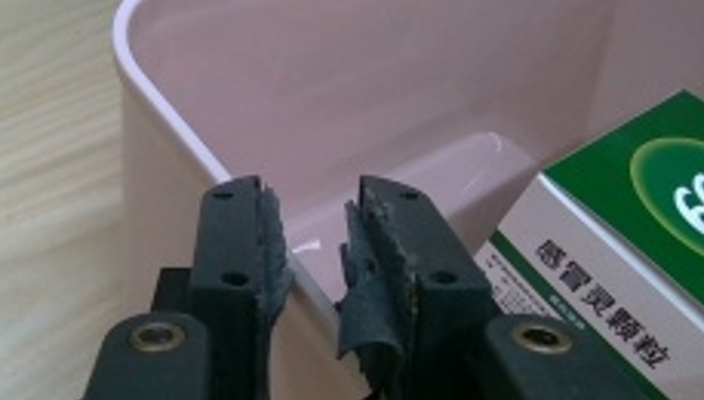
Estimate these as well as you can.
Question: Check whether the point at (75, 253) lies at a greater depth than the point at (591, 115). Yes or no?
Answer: No

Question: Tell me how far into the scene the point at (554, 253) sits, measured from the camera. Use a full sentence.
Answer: The estimated depth of the point at (554, 253) from the camera is 21.0 cm.

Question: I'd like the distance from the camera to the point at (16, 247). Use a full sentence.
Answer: Seen from the camera, the point at (16, 247) lies at a depth of 22.6 cm.

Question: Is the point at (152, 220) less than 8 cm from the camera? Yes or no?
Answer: No

